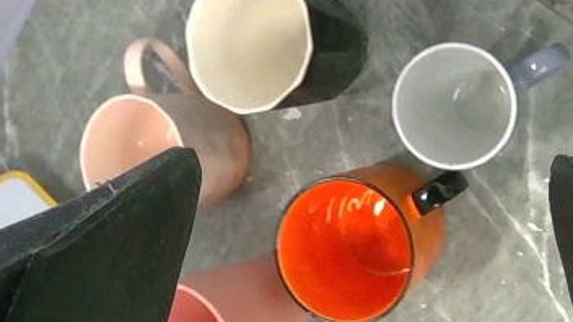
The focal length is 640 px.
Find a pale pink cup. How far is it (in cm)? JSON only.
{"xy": [131, 129], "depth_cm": 45.2}
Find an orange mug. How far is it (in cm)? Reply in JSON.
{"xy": [363, 231], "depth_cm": 44.8}
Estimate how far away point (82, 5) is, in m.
0.551
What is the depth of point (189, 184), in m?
0.134
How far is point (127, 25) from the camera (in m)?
0.533
